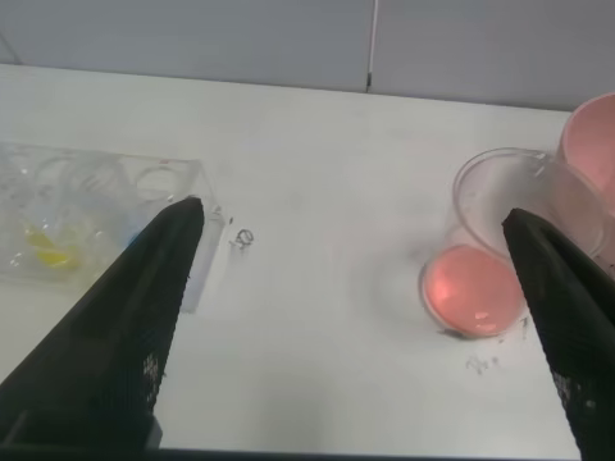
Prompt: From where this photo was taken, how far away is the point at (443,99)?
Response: It's about 41.6 centimetres away.

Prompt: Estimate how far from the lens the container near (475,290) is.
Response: I'd say 29.6 centimetres.

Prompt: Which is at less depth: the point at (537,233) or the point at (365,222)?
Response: That would be the point at (537,233).

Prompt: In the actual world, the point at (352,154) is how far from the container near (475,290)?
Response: I get 16.2 centimetres.

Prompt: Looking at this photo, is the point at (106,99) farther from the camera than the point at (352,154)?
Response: Yes.

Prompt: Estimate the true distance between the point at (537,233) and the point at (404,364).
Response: I'd say 19.1 centimetres.

